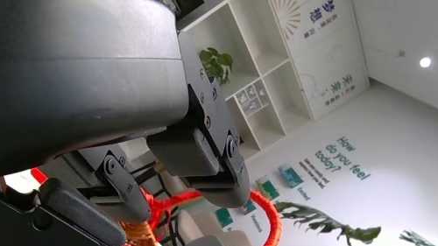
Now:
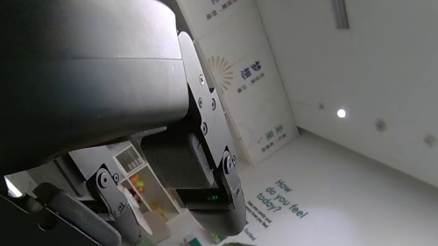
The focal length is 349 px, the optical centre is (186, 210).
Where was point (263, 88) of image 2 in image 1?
[333, 33]
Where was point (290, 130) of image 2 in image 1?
[360, 81]
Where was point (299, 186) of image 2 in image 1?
[363, 145]
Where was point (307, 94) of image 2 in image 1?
[386, 39]
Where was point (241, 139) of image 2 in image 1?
[303, 91]
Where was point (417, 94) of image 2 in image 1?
out of view
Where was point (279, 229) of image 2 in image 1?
[337, 191]
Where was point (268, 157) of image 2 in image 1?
[332, 111]
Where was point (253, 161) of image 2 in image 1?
[314, 115]
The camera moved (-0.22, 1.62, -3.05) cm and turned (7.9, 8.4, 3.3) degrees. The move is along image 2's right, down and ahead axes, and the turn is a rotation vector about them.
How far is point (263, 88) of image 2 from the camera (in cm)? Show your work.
In image 1: (333, 33)
Lens distortion: small
Without the rotation = (333, 33) rotated by (-7.9, -8.4, -3.3) degrees = (262, 90)
Parallax in y = 90 − 88 = 2 px, too small to triangulate
Depth ≈ 384.0 cm
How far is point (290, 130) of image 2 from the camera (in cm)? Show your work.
In image 1: (360, 81)
Lens distortion: small
Without the rotation = (360, 81) rotated by (-7.9, -8.4, -3.3) degrees = (289, 132)
Parallax in y = 132 − 130 = 2 px, too small to triangulate
Depth ≈ 420.1 cm
